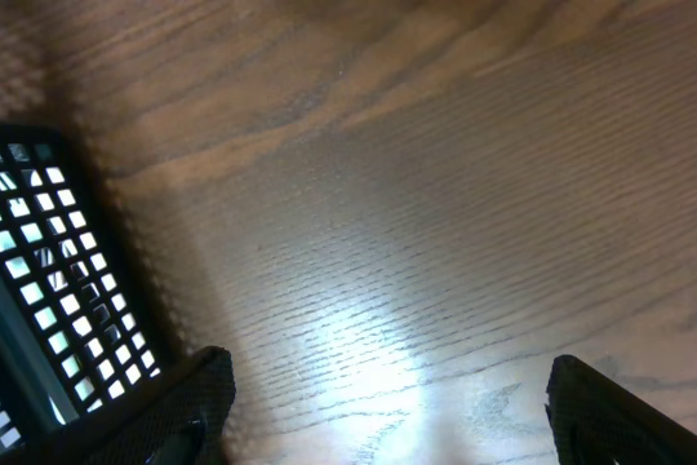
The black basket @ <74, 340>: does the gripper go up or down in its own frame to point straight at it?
down
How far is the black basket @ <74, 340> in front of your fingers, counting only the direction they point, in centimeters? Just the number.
8.0
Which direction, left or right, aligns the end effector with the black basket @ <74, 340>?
left
